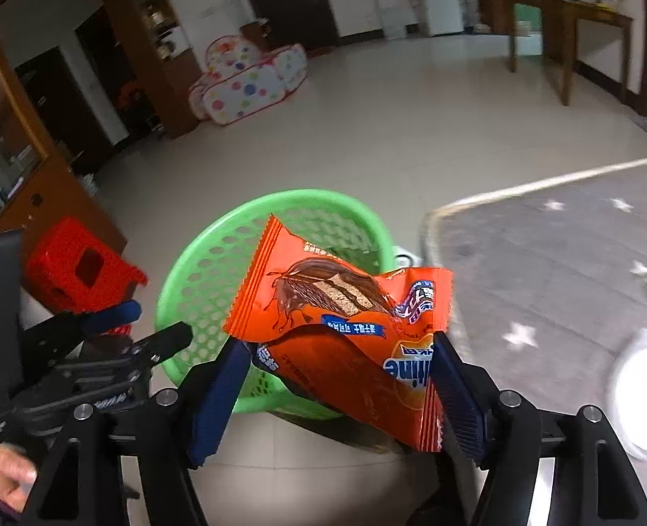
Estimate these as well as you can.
When the orange snack wrapper at (334, 312) and the point at (249, 12) are compared by distance to the camera, the closer is the orange snack wrapper at (334, 312).
The camera sees the grey star-patterned cloth at (561, 273) at a depth of 18.5 centimeters.
The distance from the camera to the point at (192, 51) is 283.4 centimeters.
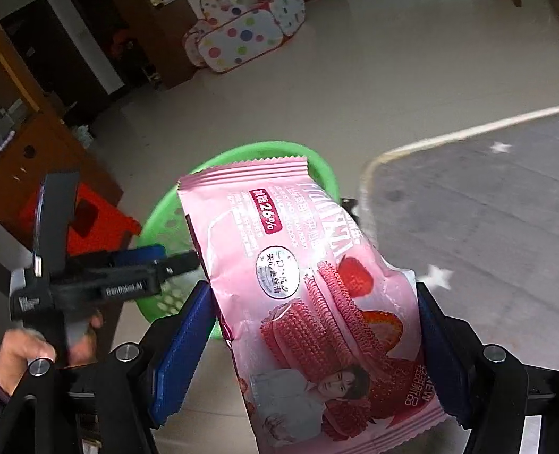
When the pink snack packet at (308, 300) and the point at (77, 97) are compared by distance to the camera, the closer is the pink snack packet at (308, 300).
The camera sees the point at (404, 388) at a depth of 9.1 centimeters.
The distance from the camera to the point at (60, 56) is 319.9 centimeters.
